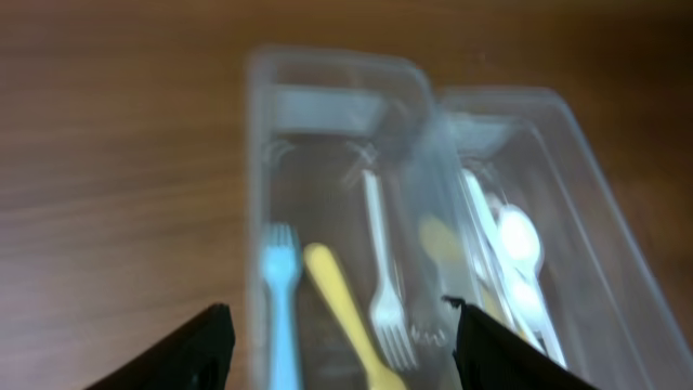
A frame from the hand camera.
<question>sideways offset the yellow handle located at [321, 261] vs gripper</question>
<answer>2.1 cm to the left.</answer>
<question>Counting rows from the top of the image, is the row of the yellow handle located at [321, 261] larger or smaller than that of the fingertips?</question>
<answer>Smaller.</answer>
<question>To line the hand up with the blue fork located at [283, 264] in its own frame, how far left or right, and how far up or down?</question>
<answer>5.1 cm to the left and 10.3 cm down.</answer>
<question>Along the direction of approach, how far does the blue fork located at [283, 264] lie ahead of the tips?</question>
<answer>16.0 cm.</answer>
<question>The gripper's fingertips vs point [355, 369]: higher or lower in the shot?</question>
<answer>Higher.</answer>
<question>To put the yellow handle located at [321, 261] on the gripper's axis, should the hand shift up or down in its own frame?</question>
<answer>Down.</answer>
